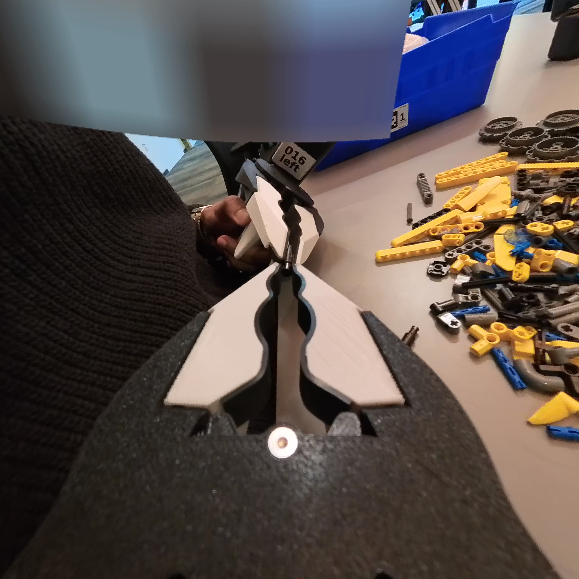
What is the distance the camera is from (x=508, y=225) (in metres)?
0.198

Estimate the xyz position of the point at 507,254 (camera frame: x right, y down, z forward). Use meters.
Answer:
(0.162, -0.026, 0.180)

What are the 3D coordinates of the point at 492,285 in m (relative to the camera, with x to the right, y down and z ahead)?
(0.145, -0.003, 0.173)

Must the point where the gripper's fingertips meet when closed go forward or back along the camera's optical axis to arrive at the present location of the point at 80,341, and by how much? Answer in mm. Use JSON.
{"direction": "back", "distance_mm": 27}

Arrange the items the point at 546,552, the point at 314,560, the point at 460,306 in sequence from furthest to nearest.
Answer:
the point at 460,306
the point at 546,552
the point at 314,560

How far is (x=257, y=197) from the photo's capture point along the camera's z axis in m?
0.181

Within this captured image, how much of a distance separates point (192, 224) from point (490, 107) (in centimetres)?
45.5

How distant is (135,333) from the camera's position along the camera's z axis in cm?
14.8

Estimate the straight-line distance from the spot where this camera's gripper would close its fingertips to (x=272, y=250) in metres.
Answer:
0.015

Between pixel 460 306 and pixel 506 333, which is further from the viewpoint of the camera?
pixel 460 306

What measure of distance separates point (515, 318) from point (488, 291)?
26 mm

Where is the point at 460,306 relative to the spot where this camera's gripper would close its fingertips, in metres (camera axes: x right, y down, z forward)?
(0.120, 0.026, 0.019)

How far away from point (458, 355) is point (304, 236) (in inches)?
5.04

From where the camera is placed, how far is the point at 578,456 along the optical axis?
111mm

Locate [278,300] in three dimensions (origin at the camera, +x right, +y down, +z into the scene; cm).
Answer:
(-1.1, 1.1, 24.0)

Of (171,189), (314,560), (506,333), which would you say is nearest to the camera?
(314,560)

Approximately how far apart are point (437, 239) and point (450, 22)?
440 mm

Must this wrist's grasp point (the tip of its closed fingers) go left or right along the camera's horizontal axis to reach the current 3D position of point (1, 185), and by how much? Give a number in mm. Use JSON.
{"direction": "left", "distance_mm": 133}

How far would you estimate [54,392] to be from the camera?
0.362ft

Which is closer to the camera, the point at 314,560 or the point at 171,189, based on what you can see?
the point at 314,560

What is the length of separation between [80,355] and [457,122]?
51.0 centimetres

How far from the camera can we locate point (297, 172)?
0.267 meters

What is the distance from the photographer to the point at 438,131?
0.362m

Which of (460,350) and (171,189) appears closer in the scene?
(460,350)

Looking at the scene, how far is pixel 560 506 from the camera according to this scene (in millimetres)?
103

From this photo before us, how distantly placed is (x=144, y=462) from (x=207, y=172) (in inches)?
149.86

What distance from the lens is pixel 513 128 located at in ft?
0.927
